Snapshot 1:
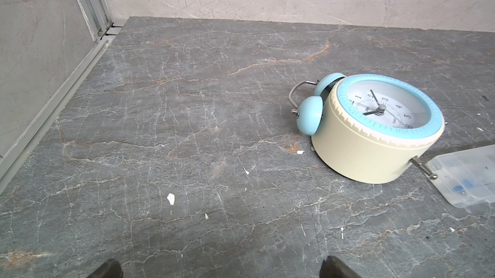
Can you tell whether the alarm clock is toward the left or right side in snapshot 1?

right

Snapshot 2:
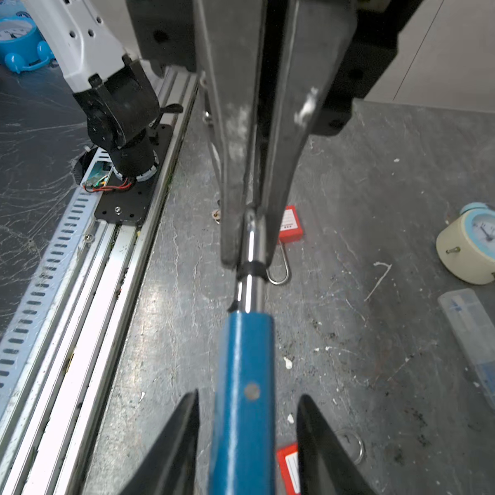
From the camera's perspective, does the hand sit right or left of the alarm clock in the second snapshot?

left

